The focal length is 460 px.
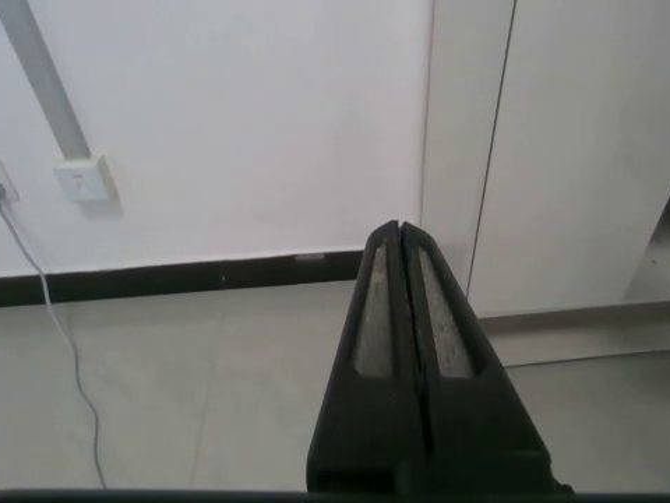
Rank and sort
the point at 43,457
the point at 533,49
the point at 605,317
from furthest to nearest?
1. the point at 605,317
2. the point at 43,457
3. the point at 533,49

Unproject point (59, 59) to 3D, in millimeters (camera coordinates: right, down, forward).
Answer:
(-437, -305, 744)

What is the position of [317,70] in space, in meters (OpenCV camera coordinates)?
(-0.030, -0.308, 0.781)

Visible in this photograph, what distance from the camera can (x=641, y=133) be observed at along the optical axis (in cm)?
56.9

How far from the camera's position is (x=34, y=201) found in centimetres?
87.2

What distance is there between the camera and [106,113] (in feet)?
2.608

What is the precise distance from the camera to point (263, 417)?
79.8 centimetres

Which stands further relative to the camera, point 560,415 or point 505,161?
point 560,415

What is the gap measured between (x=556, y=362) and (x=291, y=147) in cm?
66.1

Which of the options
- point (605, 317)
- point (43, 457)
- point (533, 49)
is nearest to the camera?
point (533, 49)

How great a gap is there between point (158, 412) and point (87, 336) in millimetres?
251

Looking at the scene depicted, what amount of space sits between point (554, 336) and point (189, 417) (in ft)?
2.347

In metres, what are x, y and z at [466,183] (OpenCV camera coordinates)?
(0.178, -0.092, 0.608)

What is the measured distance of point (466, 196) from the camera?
61.7 cm

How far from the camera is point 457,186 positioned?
2.063 ft

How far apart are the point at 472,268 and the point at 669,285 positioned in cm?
43.8

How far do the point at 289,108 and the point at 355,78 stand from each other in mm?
126

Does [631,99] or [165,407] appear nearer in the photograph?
[631,99]

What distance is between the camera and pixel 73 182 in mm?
830

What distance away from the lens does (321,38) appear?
754 millimetres

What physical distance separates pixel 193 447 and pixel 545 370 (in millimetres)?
656

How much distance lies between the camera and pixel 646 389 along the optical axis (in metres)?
0.817

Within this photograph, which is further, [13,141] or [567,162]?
[13,141]
